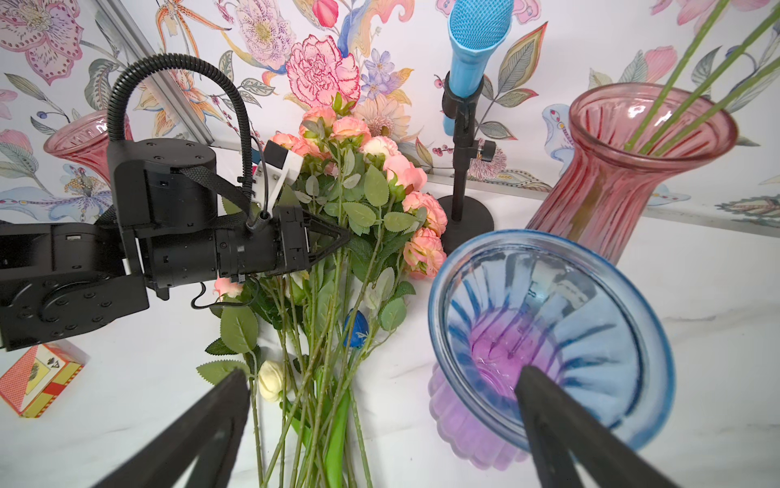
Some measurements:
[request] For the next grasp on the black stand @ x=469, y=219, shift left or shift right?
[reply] right
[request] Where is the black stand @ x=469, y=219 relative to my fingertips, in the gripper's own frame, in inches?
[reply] 5.3 inches to the right, 3.2 inches down, 12.8 inches forward
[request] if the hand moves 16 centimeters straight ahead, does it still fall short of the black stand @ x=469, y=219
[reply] yes
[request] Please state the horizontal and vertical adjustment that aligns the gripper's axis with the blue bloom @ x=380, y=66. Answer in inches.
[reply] 0.2 inches to the left, 4.5 inches up
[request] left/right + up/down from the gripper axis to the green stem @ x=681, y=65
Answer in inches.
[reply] 8.9 inches to the right, 4.0 inches up
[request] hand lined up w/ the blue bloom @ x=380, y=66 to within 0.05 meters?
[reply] no
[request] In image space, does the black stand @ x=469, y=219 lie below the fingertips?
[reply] no
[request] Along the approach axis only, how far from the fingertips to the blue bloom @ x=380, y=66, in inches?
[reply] 17.0 inches
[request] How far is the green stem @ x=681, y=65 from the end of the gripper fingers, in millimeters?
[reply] 303 millimeters
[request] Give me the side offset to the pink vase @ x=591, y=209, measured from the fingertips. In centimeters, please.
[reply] 18.9 centimeters to the right
